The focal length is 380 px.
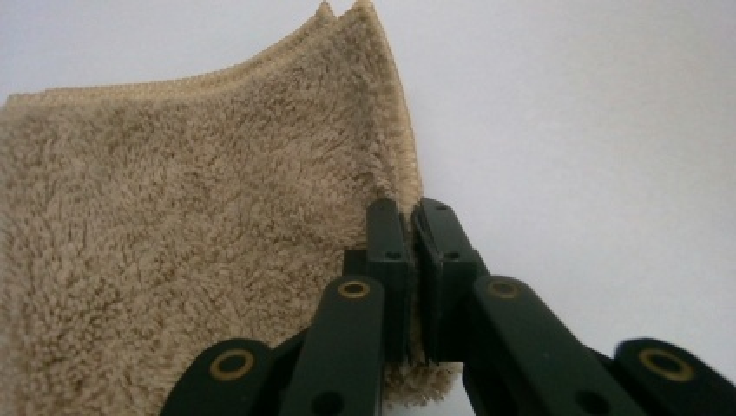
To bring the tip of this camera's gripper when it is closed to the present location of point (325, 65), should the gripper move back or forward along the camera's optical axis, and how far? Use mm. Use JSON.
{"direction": "forward", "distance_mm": 20}

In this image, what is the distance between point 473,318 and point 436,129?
0.362 ft

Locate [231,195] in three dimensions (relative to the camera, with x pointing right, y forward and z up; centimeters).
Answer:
(-4.6, 12.6, 0.5)

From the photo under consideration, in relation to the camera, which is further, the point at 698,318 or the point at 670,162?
the point at 670,162

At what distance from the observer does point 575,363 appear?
0.05 metres

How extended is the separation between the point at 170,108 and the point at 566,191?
163 mm

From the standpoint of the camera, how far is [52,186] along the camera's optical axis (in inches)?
4.66

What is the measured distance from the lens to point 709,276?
0.15 meters

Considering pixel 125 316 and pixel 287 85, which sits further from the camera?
pixel 287 85

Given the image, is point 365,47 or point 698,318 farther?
point 698,318

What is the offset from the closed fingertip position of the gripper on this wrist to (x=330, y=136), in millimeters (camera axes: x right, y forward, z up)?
(-22, 14, 32)

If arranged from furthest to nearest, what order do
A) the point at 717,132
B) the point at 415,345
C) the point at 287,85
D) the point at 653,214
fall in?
the point at 717,132 → the point at 653,214 → the point at 287,85 → the point at 415,345

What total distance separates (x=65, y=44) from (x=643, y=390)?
219 millimetres

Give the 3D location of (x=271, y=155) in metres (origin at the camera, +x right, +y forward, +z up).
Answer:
(-0.034, 0.131, 0.019)

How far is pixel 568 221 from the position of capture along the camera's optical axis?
0.16 metres

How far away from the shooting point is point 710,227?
0.17 meters

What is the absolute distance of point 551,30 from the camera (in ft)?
0.66

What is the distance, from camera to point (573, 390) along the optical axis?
1.88 inches

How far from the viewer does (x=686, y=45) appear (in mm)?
211

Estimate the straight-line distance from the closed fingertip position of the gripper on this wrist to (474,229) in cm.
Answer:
4.8

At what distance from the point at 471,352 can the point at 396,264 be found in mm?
23

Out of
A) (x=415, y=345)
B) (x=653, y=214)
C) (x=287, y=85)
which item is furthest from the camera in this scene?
(x=653, y=214)

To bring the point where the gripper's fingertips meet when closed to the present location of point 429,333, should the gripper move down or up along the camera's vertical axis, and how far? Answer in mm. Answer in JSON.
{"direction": "down", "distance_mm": 19}

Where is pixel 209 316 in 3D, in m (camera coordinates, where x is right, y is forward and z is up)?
(-0.044, 0.105, -0.030)

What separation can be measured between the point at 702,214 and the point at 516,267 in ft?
0.32

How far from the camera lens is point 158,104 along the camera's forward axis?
0.14 metres

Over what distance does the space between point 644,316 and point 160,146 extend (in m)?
0.19
